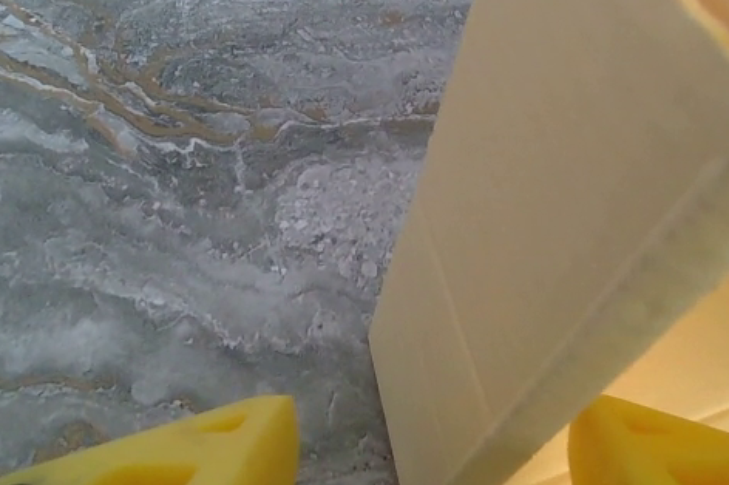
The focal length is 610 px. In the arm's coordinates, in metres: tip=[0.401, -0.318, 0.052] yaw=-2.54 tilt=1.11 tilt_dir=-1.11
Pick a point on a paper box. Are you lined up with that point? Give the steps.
Paper box: at (587, 186)
Going straight down, the gripper lands at: (433, 429)
Gap right in the image ≈ -0.002 m
Gap up in the image ≈ 0.005 m
Image right, in the arm's axes = (cos(yaw), sin(yaw)) = (cos(-2.54), sin(-2.54)) = (-0.824, -0.566)
Image up, in the arm's axes = (-sin(yaw), cos(yaw)) = (0.566, -0.824)
Move = gap right * image right + gap up * image up = -0.002 * (-0.824, -0.566) + 0.005 * (0.566, -0.824) = (0.004, -0.003) m
Target = tip + move = (0.401, -0.318) + (0.004, -0.003) = (0.405, -0.321) m
Length of the move = sqrt(0.004^2 + (-0.003)^2) = 0.005 m
Lined up (within 0.02 m)? 0.005 < 0.02, so yes
